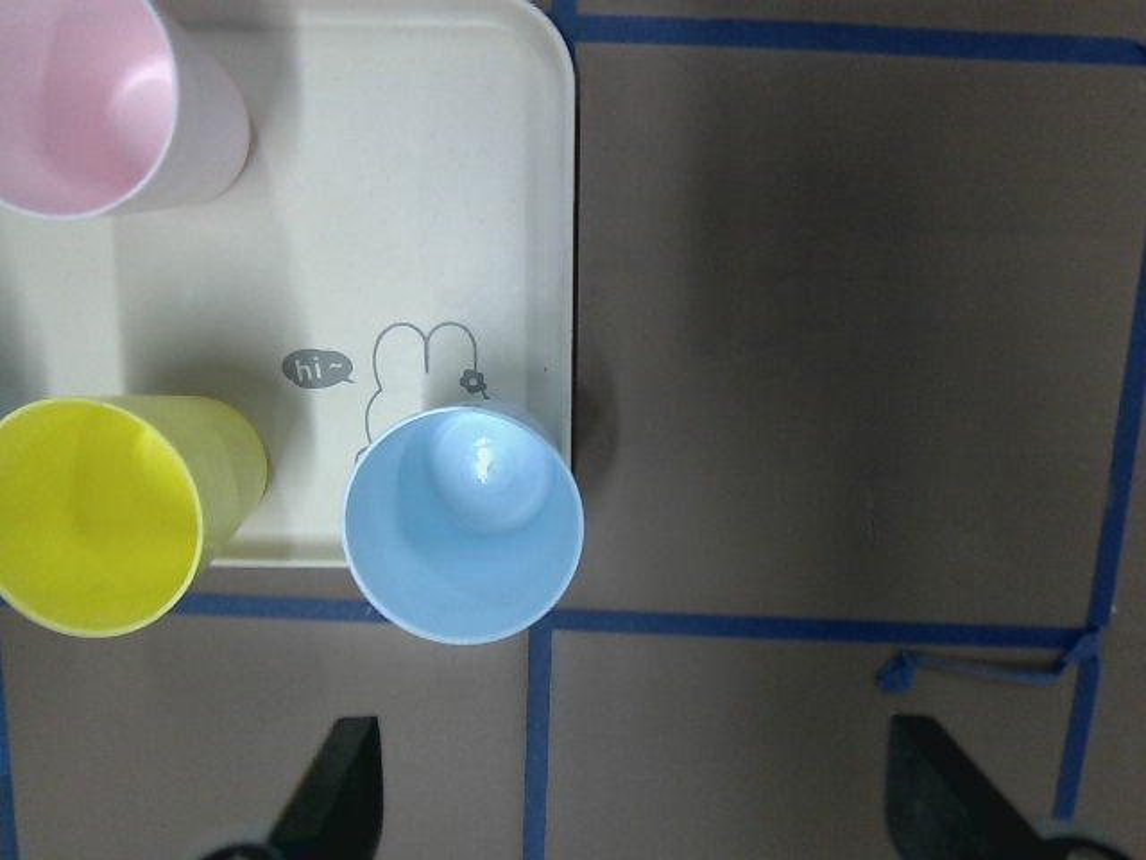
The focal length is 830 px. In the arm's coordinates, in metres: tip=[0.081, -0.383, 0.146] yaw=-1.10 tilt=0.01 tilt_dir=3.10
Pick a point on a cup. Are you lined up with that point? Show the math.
Cup: at (126, 491)
Spot straight below the gripper: (613, 513)
Gap right in the picture: about -0.185 m
Gap up in the picture: about 0.020 m
Picture right, in the arm's axes = (cos(yaw), sin(yaw)) = (cos(-1.10), sin(-1.10)) = (0.454, -0.891)
Picture up, in the arm's axes = (-sin(yaw), cos(yaw)) = (0.891, 0.454)
Move = gap right * picture right + gap up * picture up = -0.185 * (0.454, -0.891) + 0.020 * (0.891, 0.454) = (-0.066, 0.174) m
Goal = tip + move = (0.081, -0.383) + (-0.066, 0.174) = (0.015, -0.209) m
Distance to move = sqrt((-0.066)^2 + 0.174^2) = 0.186 m
Lined up (within 0.02 m)? 0.186 >= 0.02, so no
